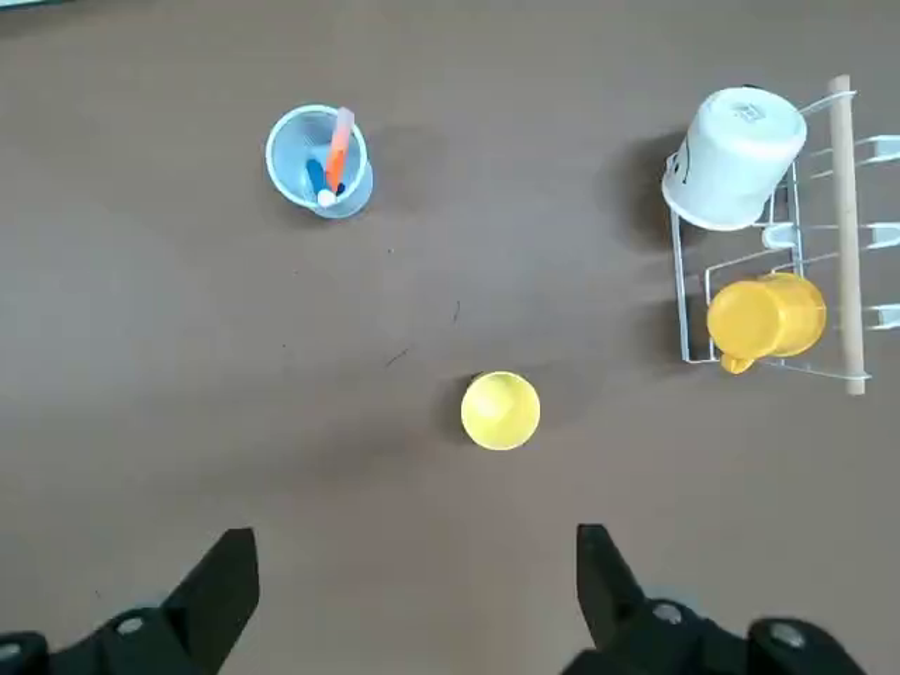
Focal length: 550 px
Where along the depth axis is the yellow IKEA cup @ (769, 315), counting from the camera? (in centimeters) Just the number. 43.5
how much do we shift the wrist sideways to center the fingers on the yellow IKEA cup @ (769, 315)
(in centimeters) 26.3 right
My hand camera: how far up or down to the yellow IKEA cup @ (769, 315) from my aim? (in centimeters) 4.1 up
